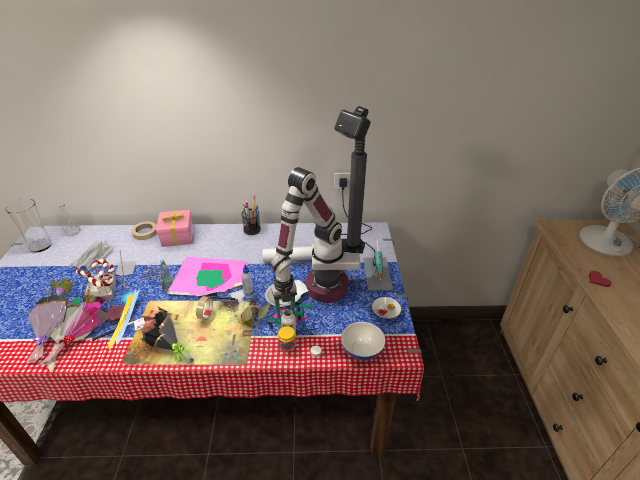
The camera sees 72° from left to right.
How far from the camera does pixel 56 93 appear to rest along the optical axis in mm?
1773

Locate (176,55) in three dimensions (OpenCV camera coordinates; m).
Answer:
(-0.555, -0.713, 1.695)

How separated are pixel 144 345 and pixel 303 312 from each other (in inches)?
22.65

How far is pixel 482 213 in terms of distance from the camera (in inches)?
86.20

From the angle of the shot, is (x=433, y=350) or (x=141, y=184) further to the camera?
(x=433, y=350)

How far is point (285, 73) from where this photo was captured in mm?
1746

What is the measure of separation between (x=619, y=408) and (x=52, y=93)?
245.8 cm

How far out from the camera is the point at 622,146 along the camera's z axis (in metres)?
1.980

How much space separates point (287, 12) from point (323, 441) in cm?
183.7

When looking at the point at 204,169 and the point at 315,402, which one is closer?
the point at 204,169

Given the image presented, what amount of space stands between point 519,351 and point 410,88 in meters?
1.476

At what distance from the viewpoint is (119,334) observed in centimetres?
157.1

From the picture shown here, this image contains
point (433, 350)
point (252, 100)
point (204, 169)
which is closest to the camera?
point (252, 100)

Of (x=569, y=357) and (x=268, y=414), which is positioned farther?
(x=268, y=414)

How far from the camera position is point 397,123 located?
1887 millimetres

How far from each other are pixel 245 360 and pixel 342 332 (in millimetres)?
344

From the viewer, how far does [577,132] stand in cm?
193.2

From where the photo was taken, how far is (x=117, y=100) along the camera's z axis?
1797 mm

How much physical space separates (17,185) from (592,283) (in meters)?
2.536

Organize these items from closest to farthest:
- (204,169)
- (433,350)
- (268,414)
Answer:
1. (204,169)
2. (268,414)
3. (433,350)

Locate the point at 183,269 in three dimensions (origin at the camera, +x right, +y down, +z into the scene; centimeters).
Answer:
(-57.2, 12.4, 183.8)

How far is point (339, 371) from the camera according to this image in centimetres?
147.8

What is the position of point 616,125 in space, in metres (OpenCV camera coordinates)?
(1.297, -0.501, 1.916)
